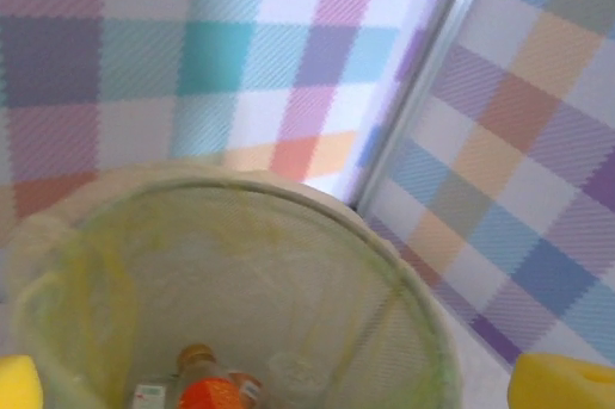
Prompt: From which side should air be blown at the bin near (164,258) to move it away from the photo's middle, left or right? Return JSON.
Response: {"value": "right"}

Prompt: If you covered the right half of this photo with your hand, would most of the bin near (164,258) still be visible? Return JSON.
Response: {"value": "yes"}

